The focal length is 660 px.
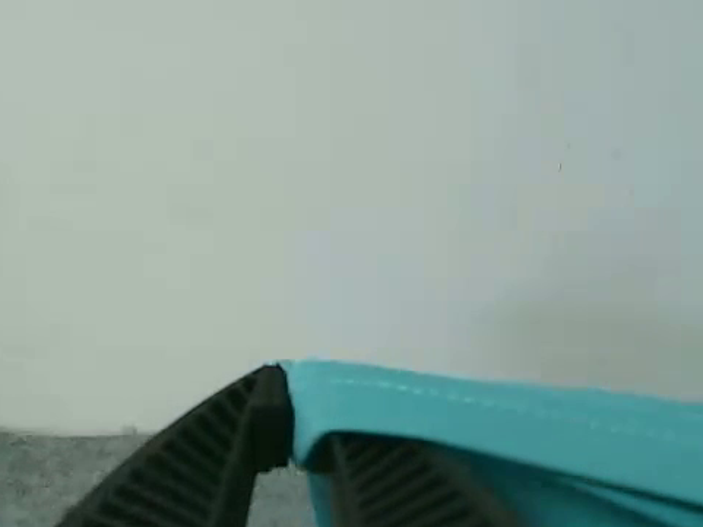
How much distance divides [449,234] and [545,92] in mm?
92

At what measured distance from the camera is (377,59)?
339mm

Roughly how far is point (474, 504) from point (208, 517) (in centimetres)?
3.7

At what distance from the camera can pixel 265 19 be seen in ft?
1.096

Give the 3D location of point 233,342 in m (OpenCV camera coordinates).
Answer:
(-0.080, 0.053, 0.442)

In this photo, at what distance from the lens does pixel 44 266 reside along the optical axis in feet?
1.389

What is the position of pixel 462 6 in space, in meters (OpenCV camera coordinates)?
(0.053, -0.124, 0.324)

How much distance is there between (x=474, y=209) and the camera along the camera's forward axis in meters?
0.376

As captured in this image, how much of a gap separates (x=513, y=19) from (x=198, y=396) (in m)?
0.319

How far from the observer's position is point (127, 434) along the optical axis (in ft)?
1.633

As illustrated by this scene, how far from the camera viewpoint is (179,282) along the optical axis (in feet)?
1.380

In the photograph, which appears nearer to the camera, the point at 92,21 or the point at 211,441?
the point at 211,441

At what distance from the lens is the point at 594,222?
1.226 feet

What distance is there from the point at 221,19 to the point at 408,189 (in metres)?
0.133

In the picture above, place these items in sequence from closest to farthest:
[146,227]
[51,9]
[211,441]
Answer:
1. [211,441]
2. [51,9]
3. [146,227]

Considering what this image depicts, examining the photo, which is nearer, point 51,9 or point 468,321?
point 51,9

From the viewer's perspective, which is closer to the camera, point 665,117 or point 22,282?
point 665,117

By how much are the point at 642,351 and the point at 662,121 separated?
0.146m

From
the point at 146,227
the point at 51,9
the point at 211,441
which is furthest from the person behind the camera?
the point at 146,227

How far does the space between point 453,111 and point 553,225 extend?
0.289 feet

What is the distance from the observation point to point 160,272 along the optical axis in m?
0.418

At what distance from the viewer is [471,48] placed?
0.333m

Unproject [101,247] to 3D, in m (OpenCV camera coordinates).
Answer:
(-0.158, -0.010, 0.412)
